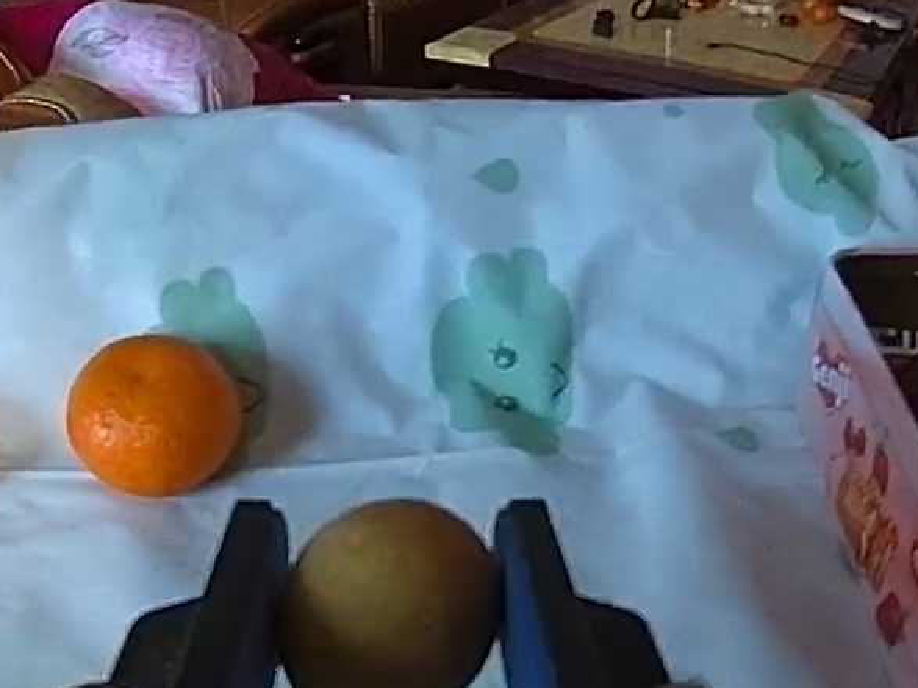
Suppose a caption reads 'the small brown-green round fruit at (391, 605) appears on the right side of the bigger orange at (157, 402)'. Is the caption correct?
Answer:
Yes
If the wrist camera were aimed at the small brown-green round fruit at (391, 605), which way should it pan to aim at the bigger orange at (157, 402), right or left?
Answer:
Left
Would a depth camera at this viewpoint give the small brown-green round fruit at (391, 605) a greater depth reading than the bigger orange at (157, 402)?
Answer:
No
